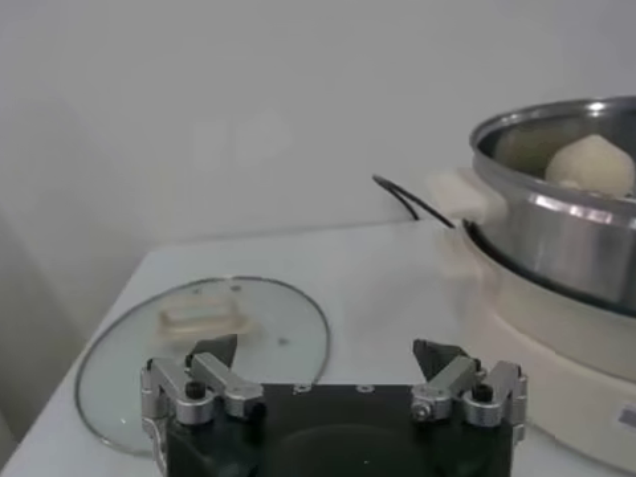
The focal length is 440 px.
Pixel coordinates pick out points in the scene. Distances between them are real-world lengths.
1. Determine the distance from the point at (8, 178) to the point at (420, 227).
67.8 cm
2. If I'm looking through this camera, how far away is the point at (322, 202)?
72.1 cm
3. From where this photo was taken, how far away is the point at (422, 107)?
65.2 cm
